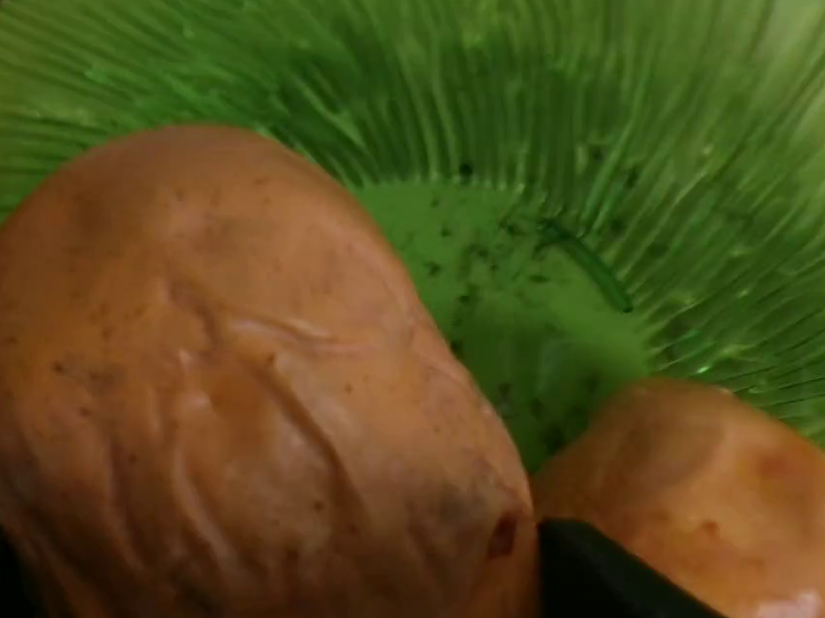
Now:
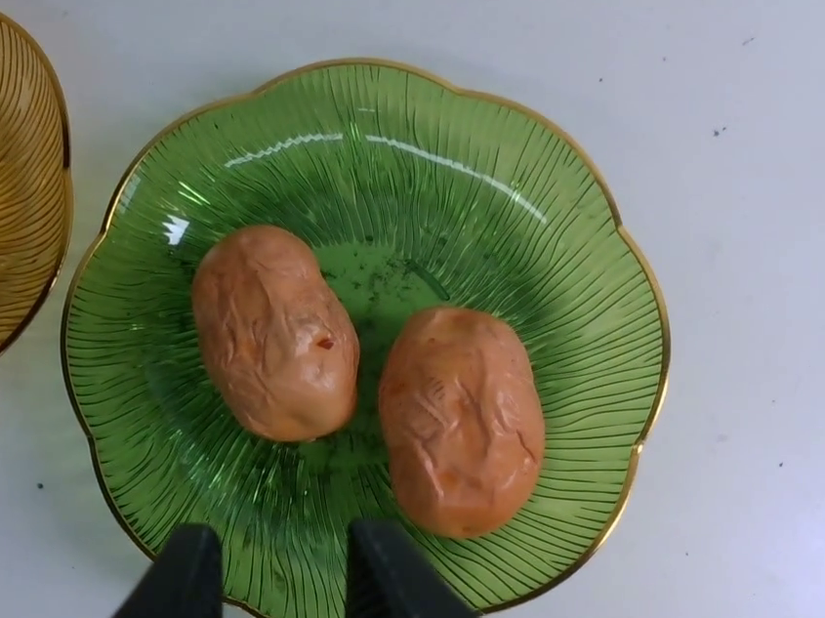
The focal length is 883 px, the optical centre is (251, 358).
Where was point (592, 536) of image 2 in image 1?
out of view
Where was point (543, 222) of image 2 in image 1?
out of view
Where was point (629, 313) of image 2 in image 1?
out of view
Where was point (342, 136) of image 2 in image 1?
out of view
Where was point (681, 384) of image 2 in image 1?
out of view
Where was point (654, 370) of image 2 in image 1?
out of view
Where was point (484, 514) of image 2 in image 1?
out of view
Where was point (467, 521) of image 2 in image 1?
out of view
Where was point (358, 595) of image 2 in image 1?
on the gripper
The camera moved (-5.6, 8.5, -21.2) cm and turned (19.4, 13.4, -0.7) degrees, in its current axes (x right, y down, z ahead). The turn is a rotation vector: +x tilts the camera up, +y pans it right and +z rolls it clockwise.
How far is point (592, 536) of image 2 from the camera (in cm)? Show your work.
In image 1: out of view, so can't triangulate
Depth: about 35.2 cm
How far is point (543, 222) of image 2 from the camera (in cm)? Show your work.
In image 1: out of view, so can't triangulate
Depth: about 39.8 cm
